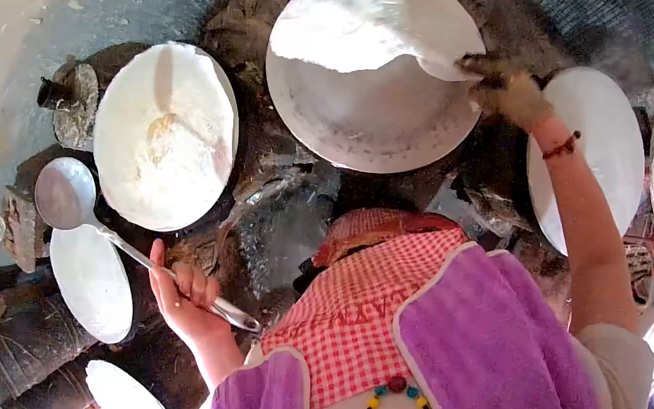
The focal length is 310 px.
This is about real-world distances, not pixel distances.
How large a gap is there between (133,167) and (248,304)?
1.119m

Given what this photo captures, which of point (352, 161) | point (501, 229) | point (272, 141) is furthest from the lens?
point (501, 229)

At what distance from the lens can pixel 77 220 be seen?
31.3cm

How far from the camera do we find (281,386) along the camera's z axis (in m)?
0.206

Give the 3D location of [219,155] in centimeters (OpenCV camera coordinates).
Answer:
(-18.9, -8.6, 50.8)

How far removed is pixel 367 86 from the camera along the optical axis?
0.462 meters

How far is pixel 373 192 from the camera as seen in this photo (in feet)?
4.365

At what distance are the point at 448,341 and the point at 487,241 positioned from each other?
44.99 inches

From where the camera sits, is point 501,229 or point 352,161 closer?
point 352,161

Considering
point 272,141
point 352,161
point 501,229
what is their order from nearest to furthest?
1. point 352,161
2. point 272,141
3. point 501,229

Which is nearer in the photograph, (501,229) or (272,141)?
(272,141)

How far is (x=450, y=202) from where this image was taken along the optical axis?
125.8cm

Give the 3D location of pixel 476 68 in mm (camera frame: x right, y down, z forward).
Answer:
(209, -180, 351)

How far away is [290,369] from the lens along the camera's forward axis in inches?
8.78

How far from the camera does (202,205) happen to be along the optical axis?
527 mm

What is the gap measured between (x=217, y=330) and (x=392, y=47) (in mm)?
480

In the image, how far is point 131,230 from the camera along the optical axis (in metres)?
0.645

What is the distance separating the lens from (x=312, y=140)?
49.2 centimetres

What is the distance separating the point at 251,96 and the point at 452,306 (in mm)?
556

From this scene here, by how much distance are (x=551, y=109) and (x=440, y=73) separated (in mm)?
206

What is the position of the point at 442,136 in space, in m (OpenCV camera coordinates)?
(0.189, -0.108, 0.463)

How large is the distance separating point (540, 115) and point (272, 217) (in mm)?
1222
